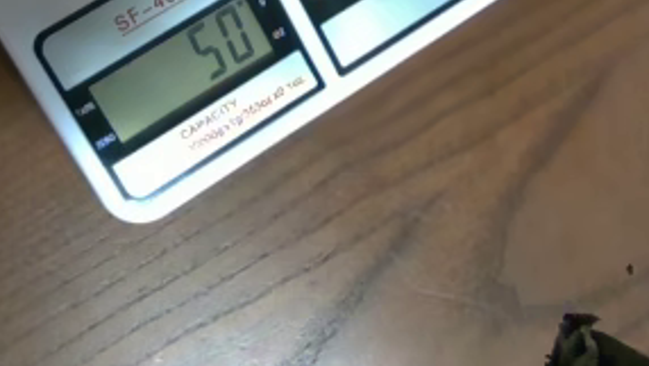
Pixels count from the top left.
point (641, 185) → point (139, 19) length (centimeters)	18.8
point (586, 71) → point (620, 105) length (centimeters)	1.8
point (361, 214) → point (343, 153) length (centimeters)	2.1
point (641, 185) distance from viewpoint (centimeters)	28.2
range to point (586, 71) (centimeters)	27.1
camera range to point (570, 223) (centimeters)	27.3
